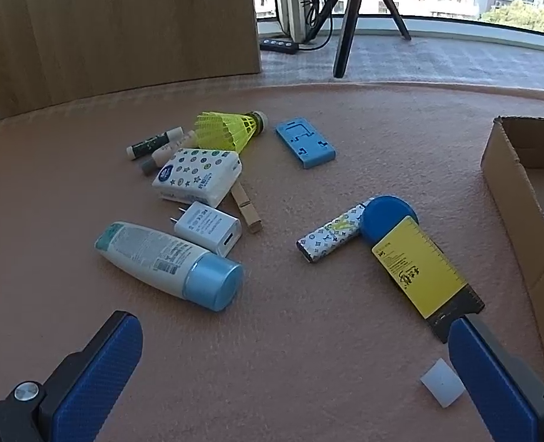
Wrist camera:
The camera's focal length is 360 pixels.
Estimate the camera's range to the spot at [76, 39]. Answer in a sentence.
The z-distance from the camera to the spot at [76, 39] is 46.8cm.
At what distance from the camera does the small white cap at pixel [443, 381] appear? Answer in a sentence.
Measured from the camera, the small white cap at pixel [443, 381] is 20.3cm away.
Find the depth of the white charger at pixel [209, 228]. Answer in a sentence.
The estimated depth of the white charger at pixel [209, 228] from the camera is 29.7cm.
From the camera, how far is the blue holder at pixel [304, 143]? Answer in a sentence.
From where the picture was taken, the blue holder at pixel [304, 143] is about 37.4cm away.
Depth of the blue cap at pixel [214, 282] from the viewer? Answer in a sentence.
The depth at the blue cap at pixel [214, 282] is 25.8cm.
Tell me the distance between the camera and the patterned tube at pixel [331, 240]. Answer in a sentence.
The distance between the lens and the patterned tube at pixel [331, 240] is 29.0cm.
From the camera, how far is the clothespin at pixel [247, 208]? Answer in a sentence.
From the lens, the clothespin at pixel [247, 208] is about 32.1cm away.
